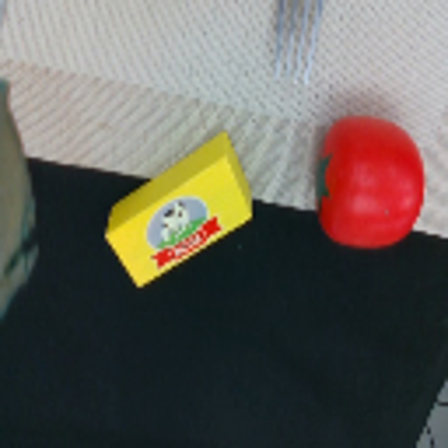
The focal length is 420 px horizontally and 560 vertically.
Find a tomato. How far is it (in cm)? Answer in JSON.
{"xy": [372, 176], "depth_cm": 21.9}
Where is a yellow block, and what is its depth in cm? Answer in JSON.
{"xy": [204, 197], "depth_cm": 24.5}
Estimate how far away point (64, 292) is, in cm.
29.4
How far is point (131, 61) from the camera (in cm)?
22.6
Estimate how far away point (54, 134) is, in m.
0.244
